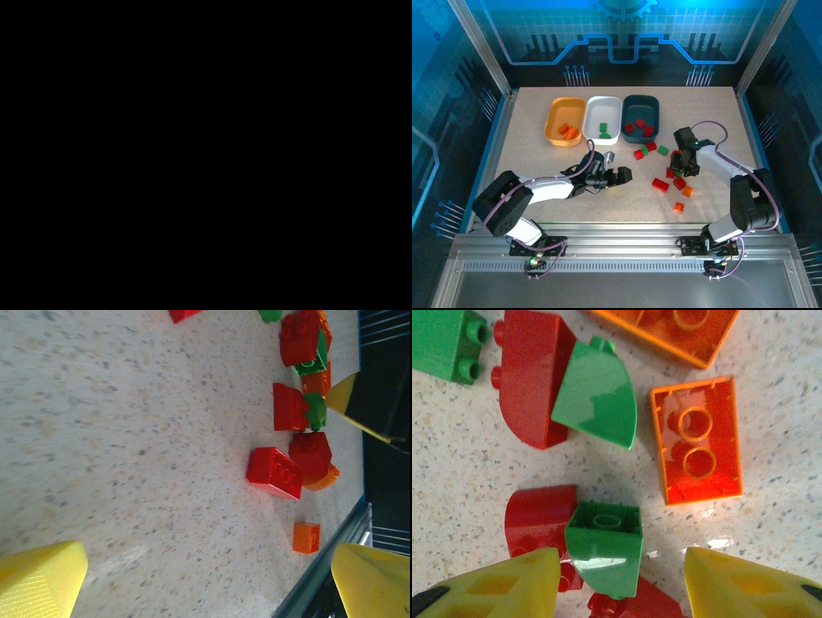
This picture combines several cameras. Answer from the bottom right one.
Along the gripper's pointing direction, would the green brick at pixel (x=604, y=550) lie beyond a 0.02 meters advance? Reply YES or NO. NO.
